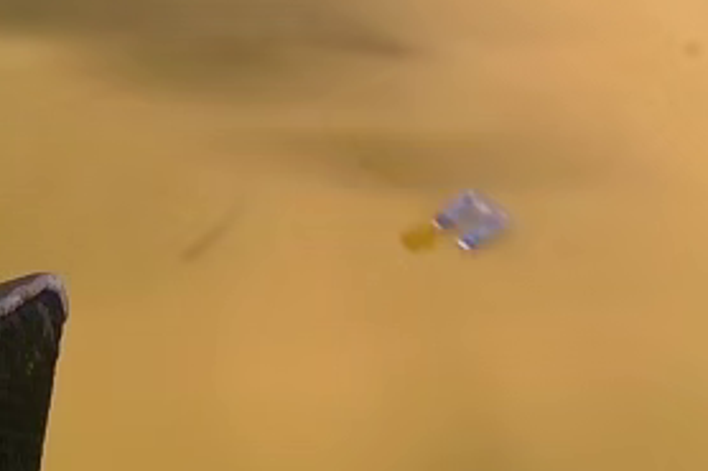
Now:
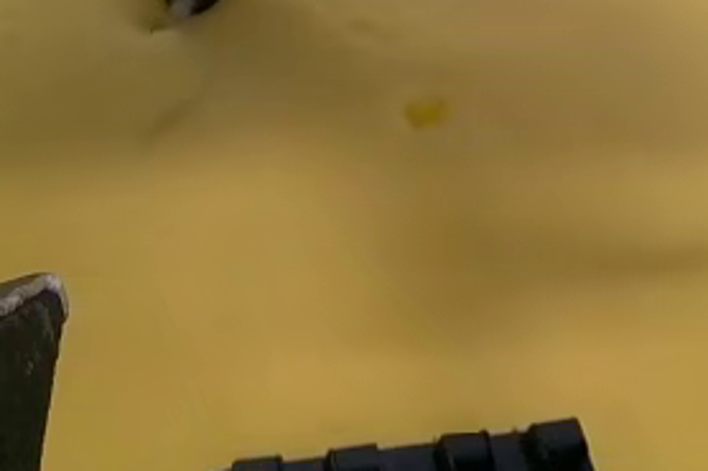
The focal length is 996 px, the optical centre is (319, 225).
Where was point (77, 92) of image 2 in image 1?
[125, 220]
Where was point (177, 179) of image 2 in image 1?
[218, 298]
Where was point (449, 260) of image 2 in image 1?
[456, 370]
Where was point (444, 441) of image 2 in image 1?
out of view
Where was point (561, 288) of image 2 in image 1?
[552, 394]
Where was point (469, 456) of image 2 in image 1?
out of view
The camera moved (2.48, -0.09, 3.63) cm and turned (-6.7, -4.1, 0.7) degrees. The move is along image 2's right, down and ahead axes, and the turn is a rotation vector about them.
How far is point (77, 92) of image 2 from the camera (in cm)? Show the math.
In image 1: (125, 220)
Lens distortion: small
Corrected for the turn = (125, 220) rotated by (6.7, 4.1, -0.7) degrees = (196, 106)
Shift in x = 196 - 77 = 119 px
Pixels from centre = 196 - 319 = -123 px
Depth = (focal length × move right - pixels from centre × move ahead) / shift = (996 × 2.48 - (-123) × 3.63) / 119 = (2470.08 - (-446.49)) / 119 = 2916.57 / 119 = 24.5 cm
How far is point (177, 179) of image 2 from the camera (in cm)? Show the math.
In image 1: (218, 298)
Lens distortion: small
Corrected for the turn = (218, 298) rotated by (6.7, 4.1, -0.7) degrees = (290, 182)
Shift in x = 290 - 177 = 113 px
Pixels from centre = 290 - 319 = -29 px
Depth = (focal length × move right - pixels from centre × move ahead) / shift = (996 × 2.48 - (-29) × 3.63) / 113 = (2470.08 - (-105.27)) / 113 = 2575.35 / 113 = 22.8 cm
